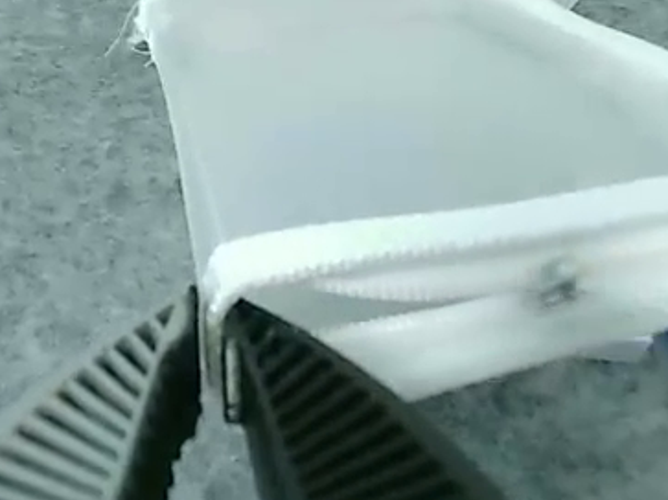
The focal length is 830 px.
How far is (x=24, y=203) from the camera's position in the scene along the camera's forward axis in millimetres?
289

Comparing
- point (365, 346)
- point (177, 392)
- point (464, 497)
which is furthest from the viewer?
point (365, 346)

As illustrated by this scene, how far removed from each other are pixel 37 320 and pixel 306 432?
0.630 ft

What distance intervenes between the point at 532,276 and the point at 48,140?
21.5cm

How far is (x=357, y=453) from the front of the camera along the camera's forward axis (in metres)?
0.092

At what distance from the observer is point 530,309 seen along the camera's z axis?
15.3 centimetres

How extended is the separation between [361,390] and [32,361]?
18.3cm

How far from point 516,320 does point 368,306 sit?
0.098 ft

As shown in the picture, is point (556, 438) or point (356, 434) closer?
point (356, 434)

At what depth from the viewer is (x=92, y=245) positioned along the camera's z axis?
27.8cm

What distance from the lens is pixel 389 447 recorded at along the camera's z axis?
3.64 inches

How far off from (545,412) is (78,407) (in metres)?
0.167

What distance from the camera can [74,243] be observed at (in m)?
0.279

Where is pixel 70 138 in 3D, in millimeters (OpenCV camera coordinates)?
(-99, -42, 305)

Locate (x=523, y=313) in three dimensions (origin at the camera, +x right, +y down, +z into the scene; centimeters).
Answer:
(3.4, 1.1, 15.4)

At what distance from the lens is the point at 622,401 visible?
24.1cm

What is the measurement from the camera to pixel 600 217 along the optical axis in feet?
0.470

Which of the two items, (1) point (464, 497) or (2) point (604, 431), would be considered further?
(2) point (604, 431)

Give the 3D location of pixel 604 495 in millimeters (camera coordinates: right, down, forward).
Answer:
(70, 63, 228)

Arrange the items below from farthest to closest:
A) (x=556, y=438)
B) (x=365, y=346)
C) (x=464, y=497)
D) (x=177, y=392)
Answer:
(x=556, y=438), (x=365, y=346), (x=177, y=392), (x=464, y=497)

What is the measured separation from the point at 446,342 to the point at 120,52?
9.05 inches

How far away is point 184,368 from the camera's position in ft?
0.381

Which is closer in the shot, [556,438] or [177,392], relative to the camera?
[177,392]
